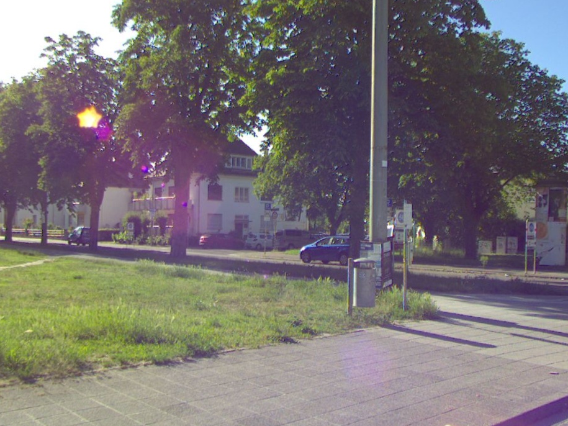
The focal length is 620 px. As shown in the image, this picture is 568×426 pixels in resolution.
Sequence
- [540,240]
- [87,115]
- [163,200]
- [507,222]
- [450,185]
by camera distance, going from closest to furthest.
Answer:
[540,240] < [87,115] < [450,185] < [507,222] < [163,200]

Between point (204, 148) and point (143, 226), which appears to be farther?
point (143, 226)

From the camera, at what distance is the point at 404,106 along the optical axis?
56.0 ft

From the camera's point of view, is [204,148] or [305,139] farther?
[204,148]

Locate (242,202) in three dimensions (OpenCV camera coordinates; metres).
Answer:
(-4.34, -1.03, 62.77)

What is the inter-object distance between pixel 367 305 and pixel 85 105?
2965 cm

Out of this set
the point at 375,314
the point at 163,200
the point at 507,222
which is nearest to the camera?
the point at 375,314

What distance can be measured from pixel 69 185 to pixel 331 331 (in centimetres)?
2949

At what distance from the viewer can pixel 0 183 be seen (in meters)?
40.9

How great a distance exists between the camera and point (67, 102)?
32914 millimetres

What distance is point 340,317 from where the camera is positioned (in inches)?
378

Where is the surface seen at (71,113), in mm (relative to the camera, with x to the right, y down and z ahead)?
(-11685, -5277, 33039)

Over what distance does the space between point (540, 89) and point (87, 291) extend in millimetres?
27398

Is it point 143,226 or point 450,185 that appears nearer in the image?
point 450,185

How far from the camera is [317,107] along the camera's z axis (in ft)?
55.3

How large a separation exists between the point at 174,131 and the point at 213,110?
8.74 m

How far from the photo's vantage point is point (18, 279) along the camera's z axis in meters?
14.9

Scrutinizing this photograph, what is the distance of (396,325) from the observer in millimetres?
9374

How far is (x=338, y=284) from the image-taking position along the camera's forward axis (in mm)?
13195

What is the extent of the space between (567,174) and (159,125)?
20.8 meters

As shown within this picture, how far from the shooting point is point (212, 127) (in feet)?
92.2

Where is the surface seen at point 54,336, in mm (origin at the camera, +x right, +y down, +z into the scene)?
(-2843, 1477, 7367)

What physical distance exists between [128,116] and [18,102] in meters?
21.2
